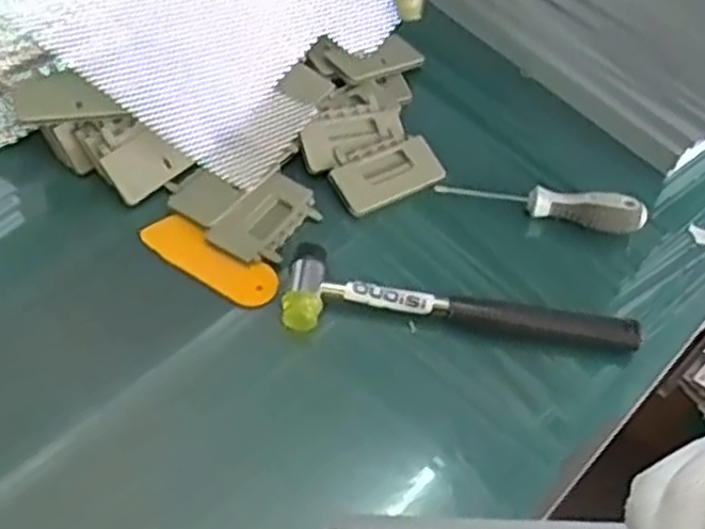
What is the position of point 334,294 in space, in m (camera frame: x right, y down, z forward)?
(-0.012, 0.021, 0.562)

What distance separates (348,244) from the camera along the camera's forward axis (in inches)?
40.68

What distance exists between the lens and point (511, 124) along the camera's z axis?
79.7 centimetres

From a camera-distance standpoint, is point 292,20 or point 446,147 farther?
point 446,147

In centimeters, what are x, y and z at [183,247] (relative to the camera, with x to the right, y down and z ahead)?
(-12.0, -1.2, 58.9)

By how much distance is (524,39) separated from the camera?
72.6cm

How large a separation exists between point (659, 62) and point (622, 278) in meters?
0.224

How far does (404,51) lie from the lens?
2.354 ft

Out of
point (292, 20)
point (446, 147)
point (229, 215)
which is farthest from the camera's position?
point (446, 147)

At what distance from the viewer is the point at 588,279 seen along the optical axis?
0.801 m

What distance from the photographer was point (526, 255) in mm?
841

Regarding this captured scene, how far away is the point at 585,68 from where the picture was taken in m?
0.689

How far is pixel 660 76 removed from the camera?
0.637 m

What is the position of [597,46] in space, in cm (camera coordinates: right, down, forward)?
(19.8, -17.6, 67.0)

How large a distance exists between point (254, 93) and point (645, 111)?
312mm

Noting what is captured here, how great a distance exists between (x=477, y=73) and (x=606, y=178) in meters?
0.162

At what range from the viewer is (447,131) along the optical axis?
861 mm

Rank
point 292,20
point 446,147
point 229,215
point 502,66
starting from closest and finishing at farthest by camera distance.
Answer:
point 229,215 → point 292,20 → point 502,66 → point 446,147

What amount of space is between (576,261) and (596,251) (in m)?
0.026

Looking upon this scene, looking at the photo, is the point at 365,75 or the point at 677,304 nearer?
the point at 365,75

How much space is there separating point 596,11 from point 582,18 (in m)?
0.016

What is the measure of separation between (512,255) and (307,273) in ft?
1.160

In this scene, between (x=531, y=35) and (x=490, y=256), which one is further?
(x=490, y=256)
